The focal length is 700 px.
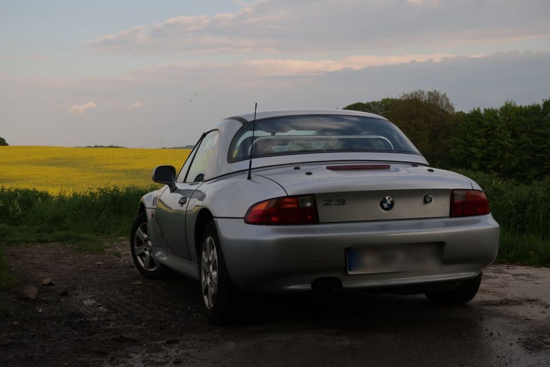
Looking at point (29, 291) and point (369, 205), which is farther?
point (29, 291)

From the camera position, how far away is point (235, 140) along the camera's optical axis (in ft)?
17.5

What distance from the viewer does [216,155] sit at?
5375mm

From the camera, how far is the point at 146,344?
171 inches

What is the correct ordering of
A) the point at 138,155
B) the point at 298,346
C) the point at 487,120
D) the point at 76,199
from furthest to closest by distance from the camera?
the point at 487,120 > the point at 138,155 > the point at 76,199 > the point at 298,346

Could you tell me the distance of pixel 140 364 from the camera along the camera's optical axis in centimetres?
388

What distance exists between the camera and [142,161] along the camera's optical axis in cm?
4028

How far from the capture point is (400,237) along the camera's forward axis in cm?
423

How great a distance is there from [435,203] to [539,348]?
1.06 metres

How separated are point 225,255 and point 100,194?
1069 cm

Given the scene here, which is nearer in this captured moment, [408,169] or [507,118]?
[408,169]

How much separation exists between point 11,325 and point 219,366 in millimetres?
1922

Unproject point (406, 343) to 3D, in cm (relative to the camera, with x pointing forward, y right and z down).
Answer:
(410, 77, 93)

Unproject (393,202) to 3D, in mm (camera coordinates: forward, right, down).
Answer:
(4316, 733, 118)

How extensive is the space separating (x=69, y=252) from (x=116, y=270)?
2.13m

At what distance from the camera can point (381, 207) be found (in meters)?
4.30

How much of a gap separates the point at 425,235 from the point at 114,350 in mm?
2017

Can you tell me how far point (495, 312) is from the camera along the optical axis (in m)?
4.96

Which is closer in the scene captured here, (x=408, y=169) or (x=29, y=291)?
(x=408, y=169)

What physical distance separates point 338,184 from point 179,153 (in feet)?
140

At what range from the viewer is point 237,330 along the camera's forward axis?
4.64 metres

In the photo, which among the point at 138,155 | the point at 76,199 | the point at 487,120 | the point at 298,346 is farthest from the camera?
the point at 487,120

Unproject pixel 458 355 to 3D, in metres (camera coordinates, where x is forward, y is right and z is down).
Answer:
(3.81, 1.00, 0.93)
